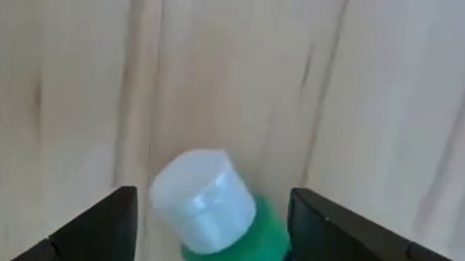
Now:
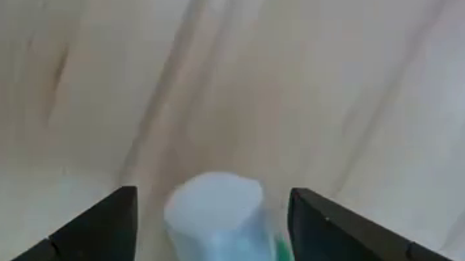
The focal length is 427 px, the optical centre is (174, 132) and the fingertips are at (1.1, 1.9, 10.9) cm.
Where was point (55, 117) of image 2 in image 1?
[46, 138]
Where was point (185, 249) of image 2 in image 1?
[179, 223]
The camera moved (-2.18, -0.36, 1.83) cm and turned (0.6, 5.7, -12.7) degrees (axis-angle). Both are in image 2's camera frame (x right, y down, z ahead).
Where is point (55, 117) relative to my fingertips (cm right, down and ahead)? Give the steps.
In image 1: (46, 138)
Lens distortion: small
Without the rotation = (46, 138) rotated by (-0.6, -5.7, 12.7) degrees = (0, 109)
Disparity in x = 0 - 55 = -55 px
Pixels from centre = 0 - 174 = -174 px
Depth = (focal length · move right - pixels from centre · move ahead) / disparity = (427 · (-2.18) - (-174) · 1.83) / (-55) = (-930.86 - (-318.42)) / (-55) = -612.44 / (-55) = 11.1 cm
Right of the camera = (x - centre x) · depth / focal length = (55 - 174) · 11.1 / 427 = -3.1 cm
Down from the camera = (y - centre y) · depth / focal length = (117 - 132) · 11.1 / 427 = -0.4 cm
Offset = (right, down, depth) - fingertips = (-3.1, -0.4, 11.1) - (1.1, 1.9, 10.9) = (-4.2, -2.3, 0.2) cm
Between the fingers? no
